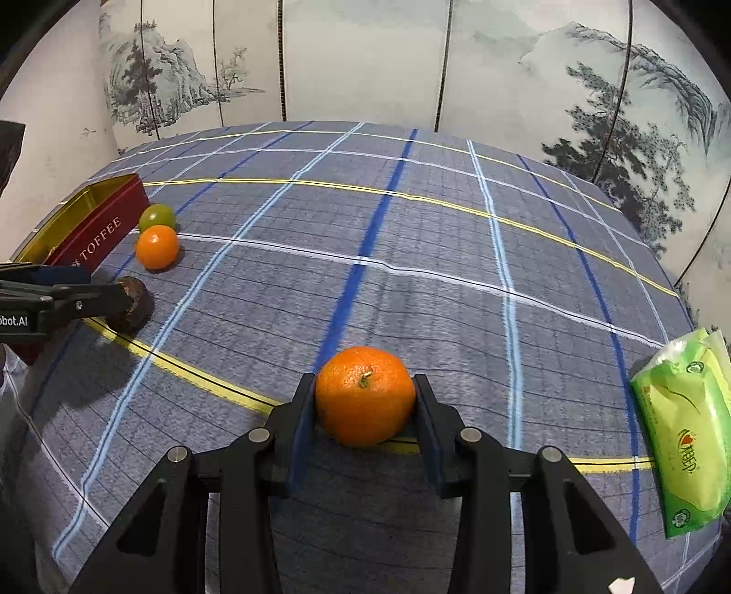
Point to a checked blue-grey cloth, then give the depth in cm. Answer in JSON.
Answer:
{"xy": [411, 274], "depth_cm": 18.1}

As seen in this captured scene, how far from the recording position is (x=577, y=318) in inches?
6.44

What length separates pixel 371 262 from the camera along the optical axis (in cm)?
18.7

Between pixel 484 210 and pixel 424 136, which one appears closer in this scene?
pixel 484 210

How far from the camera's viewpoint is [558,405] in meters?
0.122

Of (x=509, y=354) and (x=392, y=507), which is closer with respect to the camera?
(x=392, y=507)

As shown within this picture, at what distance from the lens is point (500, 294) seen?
0.173 metres

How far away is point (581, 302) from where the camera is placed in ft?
0.573

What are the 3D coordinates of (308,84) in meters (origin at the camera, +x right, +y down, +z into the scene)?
(-0.172, -0.700, 0.651)

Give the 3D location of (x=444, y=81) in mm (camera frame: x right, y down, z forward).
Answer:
(225, -639, 564)

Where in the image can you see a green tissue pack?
(685, 434)

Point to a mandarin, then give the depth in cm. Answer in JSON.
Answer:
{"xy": [366, 402], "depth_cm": 9.4}

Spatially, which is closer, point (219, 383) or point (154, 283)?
point (219, 383)

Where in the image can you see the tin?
[101, 233]

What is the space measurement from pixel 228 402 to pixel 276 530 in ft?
0.212

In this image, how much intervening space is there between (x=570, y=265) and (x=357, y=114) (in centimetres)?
78.2

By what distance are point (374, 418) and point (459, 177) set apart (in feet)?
0.997

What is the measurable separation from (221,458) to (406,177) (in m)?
0.302

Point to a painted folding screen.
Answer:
[366,60]

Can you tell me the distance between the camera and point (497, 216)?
0.244 metres

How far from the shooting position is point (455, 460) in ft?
0.225

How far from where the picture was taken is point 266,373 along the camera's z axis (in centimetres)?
13.2
